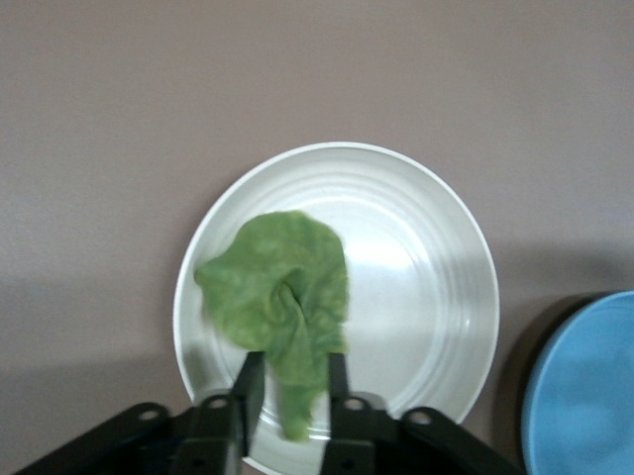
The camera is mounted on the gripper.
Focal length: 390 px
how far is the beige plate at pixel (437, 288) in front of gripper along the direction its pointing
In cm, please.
9.2 centimeters along the approach axis.
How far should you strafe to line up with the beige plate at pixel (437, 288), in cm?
8.8 centimeters to the right or so.
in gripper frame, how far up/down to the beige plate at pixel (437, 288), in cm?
Shift 2.3 centimeters up.
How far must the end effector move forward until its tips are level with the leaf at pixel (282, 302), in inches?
Around 1.6 inches forward.
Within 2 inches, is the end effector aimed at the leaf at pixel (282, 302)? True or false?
True
